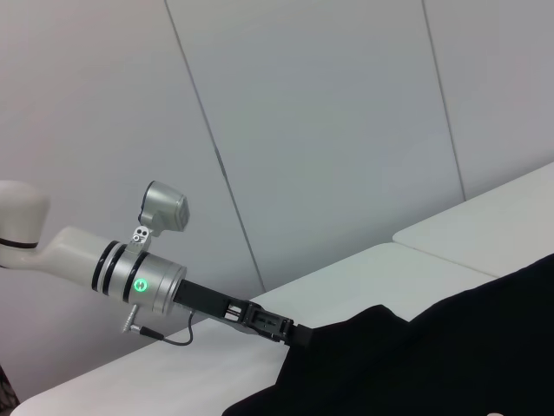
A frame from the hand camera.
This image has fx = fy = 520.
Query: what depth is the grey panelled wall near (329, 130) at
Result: roughly 84.9 cm
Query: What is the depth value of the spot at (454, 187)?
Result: roughly 94.1 cm
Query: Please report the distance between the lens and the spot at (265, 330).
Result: roughly 54.6 cm
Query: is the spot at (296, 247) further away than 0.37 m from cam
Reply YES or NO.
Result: YES
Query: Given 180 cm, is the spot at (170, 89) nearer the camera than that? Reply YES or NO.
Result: YES
